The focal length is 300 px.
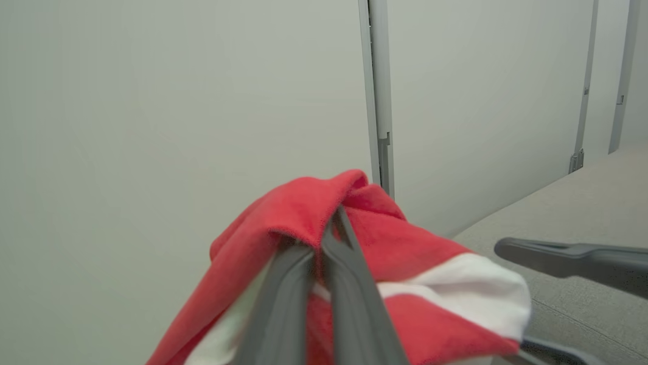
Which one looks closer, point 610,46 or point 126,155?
point 126,155

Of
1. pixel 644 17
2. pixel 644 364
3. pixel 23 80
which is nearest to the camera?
pixel 644 364

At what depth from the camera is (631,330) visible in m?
0.32

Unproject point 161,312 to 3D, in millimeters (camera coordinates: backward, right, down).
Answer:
(-580, -320, 256)

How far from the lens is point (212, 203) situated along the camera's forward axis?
0.58 metres

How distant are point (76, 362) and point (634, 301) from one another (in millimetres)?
874

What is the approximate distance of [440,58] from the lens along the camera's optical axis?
785 mm

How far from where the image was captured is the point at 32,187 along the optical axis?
43.7 centimetres

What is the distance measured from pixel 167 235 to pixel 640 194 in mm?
915

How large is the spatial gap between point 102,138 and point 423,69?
2.356ft

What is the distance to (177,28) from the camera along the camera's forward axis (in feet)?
1.60

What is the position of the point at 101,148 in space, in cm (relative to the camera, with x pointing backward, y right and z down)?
(-47.3, -35.8, -5.4)

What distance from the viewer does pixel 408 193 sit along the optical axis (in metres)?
0.86

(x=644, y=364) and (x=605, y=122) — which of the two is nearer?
(x=644, y=364)

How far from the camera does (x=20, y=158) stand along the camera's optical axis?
423 millimetres

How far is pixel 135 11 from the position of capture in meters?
0.45

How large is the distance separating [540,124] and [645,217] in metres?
0.77
